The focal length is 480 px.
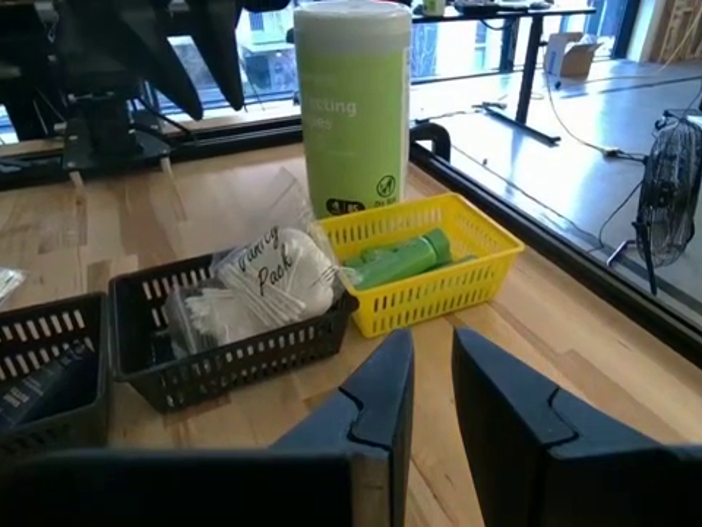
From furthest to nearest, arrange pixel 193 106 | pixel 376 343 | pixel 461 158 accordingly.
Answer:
pixel 461 158 → pixel 376 343 → pixel 193 106

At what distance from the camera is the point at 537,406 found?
0.218 ft

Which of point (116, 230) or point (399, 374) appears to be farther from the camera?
point (116, 230)

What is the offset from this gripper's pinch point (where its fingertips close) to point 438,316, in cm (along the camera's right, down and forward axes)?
(5.3, 2.6, 28.7)

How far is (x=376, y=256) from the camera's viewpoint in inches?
15.54

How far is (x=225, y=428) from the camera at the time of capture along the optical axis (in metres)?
0.315

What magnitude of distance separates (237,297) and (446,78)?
4.131 m

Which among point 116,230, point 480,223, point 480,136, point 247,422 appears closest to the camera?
point 247,422

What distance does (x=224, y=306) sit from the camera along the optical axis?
36.2cm

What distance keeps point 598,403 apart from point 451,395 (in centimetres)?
10.2

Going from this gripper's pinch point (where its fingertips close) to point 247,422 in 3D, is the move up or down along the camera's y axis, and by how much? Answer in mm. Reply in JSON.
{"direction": "down", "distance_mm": 85}

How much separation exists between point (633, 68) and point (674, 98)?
117.0 centimetres

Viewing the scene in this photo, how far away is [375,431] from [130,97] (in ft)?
2.263

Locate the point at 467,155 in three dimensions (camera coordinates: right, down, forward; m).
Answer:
(0.745, -0.684, 2.974)

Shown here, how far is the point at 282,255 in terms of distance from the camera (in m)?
0.332

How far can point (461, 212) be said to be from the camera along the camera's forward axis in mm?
444

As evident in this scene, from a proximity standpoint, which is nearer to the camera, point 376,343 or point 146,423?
point 146,423

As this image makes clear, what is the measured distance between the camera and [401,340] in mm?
97

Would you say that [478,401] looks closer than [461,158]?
Yes

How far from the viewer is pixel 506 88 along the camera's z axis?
12.921 ft

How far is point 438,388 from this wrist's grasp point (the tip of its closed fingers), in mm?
239

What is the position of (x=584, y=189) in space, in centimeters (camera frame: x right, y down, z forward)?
(130.2, -41.2, 254.0)

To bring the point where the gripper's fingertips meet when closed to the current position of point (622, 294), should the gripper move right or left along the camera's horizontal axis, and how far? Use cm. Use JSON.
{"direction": "right", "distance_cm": 21.4}

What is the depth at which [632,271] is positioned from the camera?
1.858m

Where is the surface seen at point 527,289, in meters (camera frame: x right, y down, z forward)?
(0.162, 0.023, 0.422)

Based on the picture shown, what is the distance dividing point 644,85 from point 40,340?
518.8 cm

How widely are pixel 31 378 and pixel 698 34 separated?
616.6 centimetres
